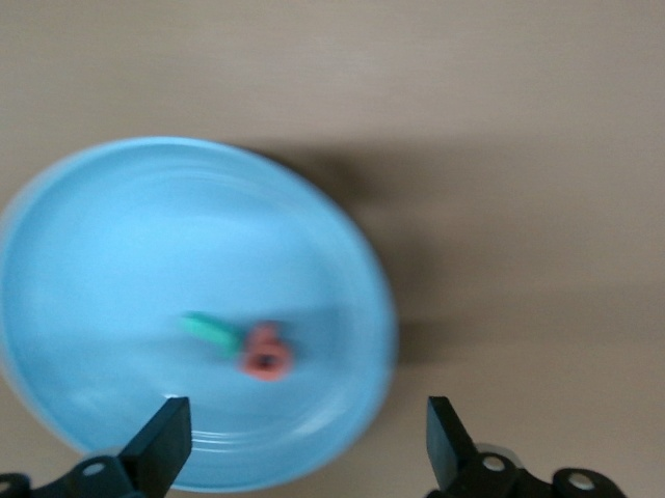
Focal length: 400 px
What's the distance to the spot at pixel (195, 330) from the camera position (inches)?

approx. 8.6 in

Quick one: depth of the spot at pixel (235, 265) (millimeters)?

approx. 208 mm

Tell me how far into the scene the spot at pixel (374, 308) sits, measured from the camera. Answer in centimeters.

approx. 20.2 cm

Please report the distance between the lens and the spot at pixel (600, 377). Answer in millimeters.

approx. 232 mm

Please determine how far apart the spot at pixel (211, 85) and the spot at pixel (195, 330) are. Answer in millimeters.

approx. 125 mm

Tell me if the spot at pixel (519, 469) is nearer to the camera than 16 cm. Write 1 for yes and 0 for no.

1

